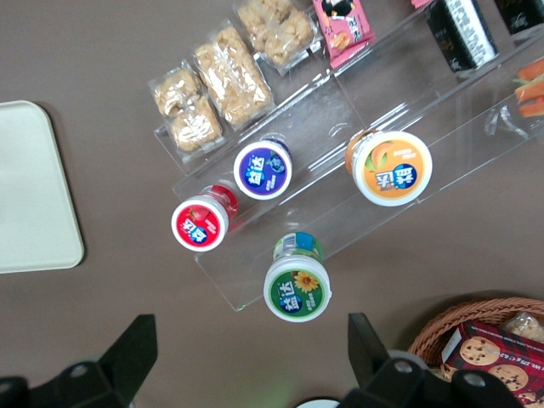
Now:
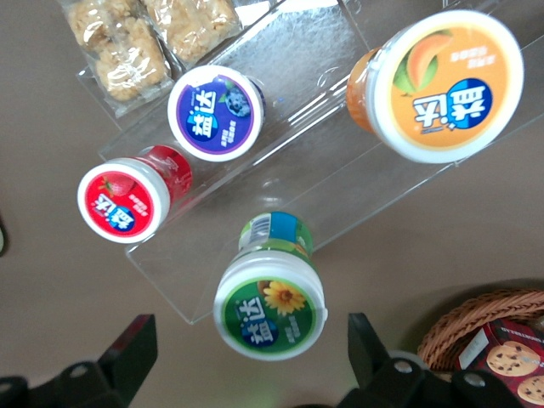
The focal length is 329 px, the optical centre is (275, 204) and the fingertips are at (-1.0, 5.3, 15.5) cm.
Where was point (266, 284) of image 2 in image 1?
[296, 273]
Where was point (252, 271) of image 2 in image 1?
[287, 265]
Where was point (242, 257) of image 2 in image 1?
[280, 258]
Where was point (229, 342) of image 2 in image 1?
[272, 310]
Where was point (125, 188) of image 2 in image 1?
[203, 215]
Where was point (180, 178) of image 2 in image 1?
[232, 208]
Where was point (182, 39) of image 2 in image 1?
[232, 110]
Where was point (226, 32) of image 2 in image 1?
[263, 106]
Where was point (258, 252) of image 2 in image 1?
[290, 255]
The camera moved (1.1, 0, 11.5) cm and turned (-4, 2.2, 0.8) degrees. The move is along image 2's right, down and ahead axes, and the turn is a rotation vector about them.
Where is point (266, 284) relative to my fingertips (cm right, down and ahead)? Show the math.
In image 1: (296, 273)
Lens distortion: small
Corrected for the turn = (296, 273) rotated by (4, -2.2, -0.8) degrees = (284, 249)
Disparity in y = 249 - 284 = -35 px
Pixels from centre = 249 - 204 = 45 px
Depth = (focal length · move down - pixels from centre · move ahead) / disparity = (329 · 0 - 45 · 11.5) / (-35) = (0 - 517.5) / (-35) = -517.5 / (-35) = 14.8 cm
Right of the camera = (x - centre x) · depth / focal length = (266 - 275) · 14.8 / 329 = -0.4 cm
Down from the camera = (y - centre y) · depth / focal length = (284 - 204) · 14.8 / 329 = 3.6 cm
From the fingertips = (right, down, depth) - fingertips = (-0.4, 3.6, 14.8) - (-1.0, 5.3, 15.5) = (0.6, -1.7, -0.7) cm
If I closed now, would that point be between the fingertips? maybe
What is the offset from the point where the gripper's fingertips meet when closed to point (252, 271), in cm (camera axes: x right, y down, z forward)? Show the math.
In image 1: (287, 265)
Lens distortion: small
Corrected for the turn = (287, 265) rotated by (4, -2.2, -0.8) degrees = (275, 241)
Disparity in y = 241 - 271 = -30 px
Pixels from centre = 241 - 204 = 37 px
Depth = (focal length · move down - pixels from centre · move ahead) / disparity = (329 · 0 - 37 · 11.5) / (-30) = (0 - 425.5) / (-30) = -425.5 / (-30) = 14.2 cm
Right of the camera = (x - centre x) · depth / focal length = (252 - 275) · 14.2 / 329 = -1.0 cm
Down from the camera = (y - centre y) · depth / focal length = (271 - 204) · 14.2 / 329 = 2.9 cm
From the fingertips = (right, down, depth) - fingertips = (-1.0, 2.9, 14.2) - (-1.0, 5.3, 15.5) = (0.0, -2.4, -1.3) cm
If I closed now, would that point be between the fingertips? no
